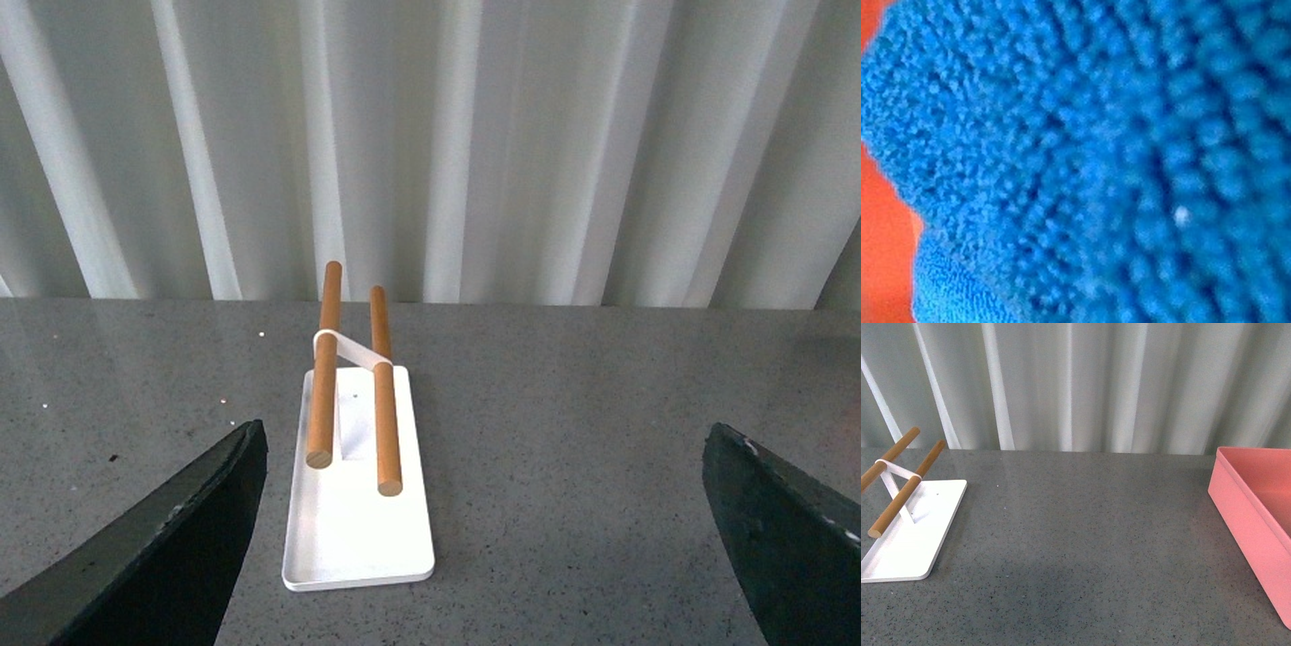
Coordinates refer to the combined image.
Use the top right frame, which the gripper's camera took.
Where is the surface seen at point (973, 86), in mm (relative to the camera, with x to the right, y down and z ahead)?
(-13, -9, 77)

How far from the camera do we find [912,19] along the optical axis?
82 mm

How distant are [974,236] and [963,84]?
0.020m

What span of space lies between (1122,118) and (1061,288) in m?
0.021

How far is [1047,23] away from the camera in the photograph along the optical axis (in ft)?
0.231

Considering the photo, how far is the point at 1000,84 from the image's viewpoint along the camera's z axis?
75 millimetres

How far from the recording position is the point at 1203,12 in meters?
0.061

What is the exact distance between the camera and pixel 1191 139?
0.060 metres

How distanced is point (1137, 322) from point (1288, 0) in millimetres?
36

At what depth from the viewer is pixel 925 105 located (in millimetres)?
82

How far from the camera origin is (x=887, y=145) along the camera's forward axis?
87 mm

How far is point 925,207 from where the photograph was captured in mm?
86

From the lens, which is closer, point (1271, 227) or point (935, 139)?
point (1271, 227)

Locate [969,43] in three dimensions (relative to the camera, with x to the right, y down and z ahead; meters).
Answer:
(-0.013, -0.015, 0.077)

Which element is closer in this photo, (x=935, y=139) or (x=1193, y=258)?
(x=1193, y=258)

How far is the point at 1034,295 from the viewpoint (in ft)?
0.242

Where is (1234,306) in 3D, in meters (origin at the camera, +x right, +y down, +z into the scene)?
(0.015, 0.014, 0.056)

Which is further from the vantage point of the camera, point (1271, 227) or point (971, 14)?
point (971, 14)
